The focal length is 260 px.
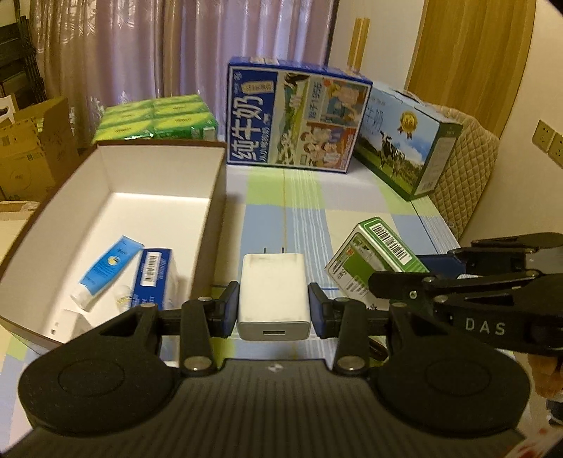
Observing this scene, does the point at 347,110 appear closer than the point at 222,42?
Yes

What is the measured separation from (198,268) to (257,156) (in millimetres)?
351

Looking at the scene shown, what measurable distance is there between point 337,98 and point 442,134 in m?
0.220

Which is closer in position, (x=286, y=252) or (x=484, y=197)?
(x=286, y=252)

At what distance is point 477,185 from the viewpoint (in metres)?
0.714

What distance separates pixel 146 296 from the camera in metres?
0.232

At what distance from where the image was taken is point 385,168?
0.557 metres

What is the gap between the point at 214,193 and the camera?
0.293m

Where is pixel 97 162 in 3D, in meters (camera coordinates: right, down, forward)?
(-0.306, -0.107, 0.354)

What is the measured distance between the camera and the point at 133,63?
0.972 m

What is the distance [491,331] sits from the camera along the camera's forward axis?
75 mm

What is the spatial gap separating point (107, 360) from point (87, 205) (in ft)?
1.314

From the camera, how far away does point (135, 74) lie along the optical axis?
3.321 ft

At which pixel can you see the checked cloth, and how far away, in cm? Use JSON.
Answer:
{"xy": [303, 211], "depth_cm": 45.8}

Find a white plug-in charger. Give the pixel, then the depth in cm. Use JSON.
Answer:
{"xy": [273, 292], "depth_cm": 13.9}

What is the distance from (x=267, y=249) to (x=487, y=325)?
0.326 metres

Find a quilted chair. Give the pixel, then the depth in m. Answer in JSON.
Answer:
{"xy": [465, 176], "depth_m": 0.696}

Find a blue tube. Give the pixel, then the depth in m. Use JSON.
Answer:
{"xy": [106, 268], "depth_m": 0.299}

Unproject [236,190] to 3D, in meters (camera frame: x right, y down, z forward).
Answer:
(-0.079, -0.066, 0.475)

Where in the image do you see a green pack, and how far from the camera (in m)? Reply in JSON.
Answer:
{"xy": [155, 118], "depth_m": 0.459}

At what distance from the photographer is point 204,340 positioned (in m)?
0.071

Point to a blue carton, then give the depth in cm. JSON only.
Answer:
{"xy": [151, 278], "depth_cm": 24.8}

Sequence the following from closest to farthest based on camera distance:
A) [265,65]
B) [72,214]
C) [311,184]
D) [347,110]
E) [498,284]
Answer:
1. [498,284]
2. [72,214]
3. [265,65]
4. [347,110]
5. [311,184]
